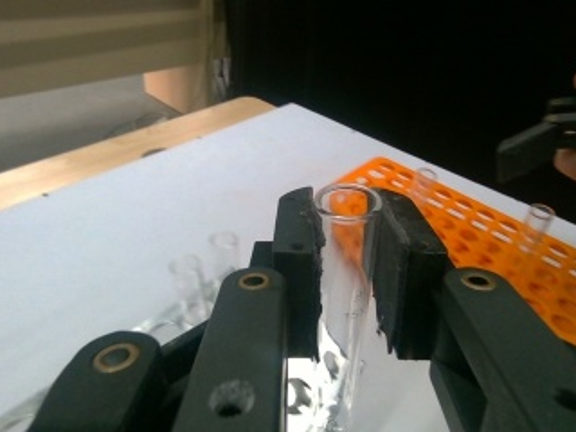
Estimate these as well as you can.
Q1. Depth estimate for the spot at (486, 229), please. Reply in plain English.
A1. The image puts the spot at (486, 229) at a depth of 0.353 m.

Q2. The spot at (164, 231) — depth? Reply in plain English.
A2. The spot at (164, 231) lies at roughly 0.382 m from the camera.

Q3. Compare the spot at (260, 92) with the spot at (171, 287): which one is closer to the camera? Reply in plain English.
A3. Weighing the spot at (260, 92) against the spot at (171, 287) for camera distance, the nearer is the spot at (171, 287).

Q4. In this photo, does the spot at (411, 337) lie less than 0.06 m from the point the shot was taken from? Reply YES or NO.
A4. NO.

